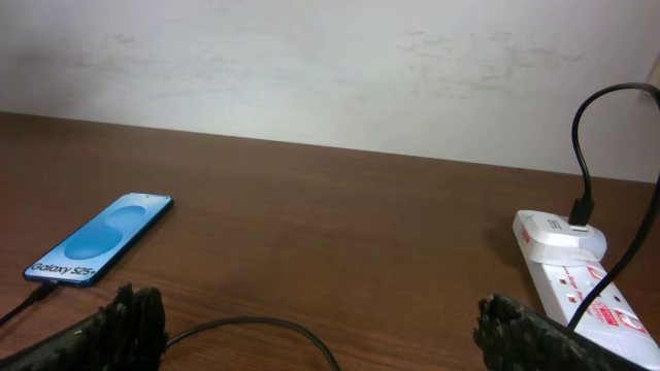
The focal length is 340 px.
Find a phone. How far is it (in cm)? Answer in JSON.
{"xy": [78, 261], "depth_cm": 33.8}
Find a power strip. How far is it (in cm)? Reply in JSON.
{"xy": [611, 325], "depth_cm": 26.8}
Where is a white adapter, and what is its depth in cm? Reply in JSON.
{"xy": [562, 248], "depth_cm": 31.9}
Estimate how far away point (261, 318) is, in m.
0.295
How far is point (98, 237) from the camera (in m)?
0.373
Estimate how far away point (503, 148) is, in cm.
57.4
